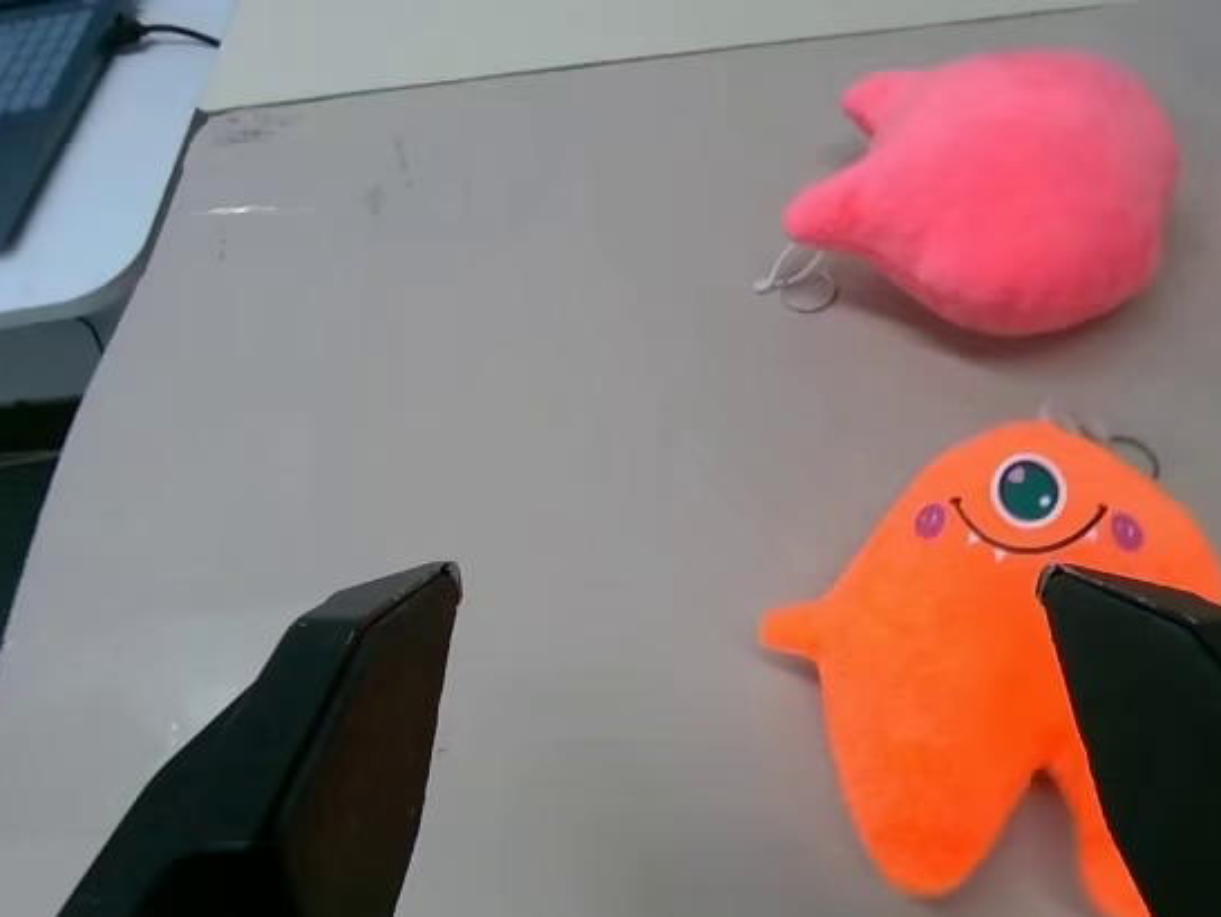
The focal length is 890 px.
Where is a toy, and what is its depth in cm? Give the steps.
Location: (1009, 649)
Opposite edges: (936, 896), (1032, 421)
Apparent size = √((1032 - 936)² + (896 - 421)²) = 485 px
True size ≈ 10.9 cm
Distance from the camera = focal length · true size / apparent size = 890 · 10.9 / 485 = 20.0 cm
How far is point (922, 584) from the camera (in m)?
0.193
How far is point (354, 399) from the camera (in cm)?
29.5
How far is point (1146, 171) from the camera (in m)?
0.240
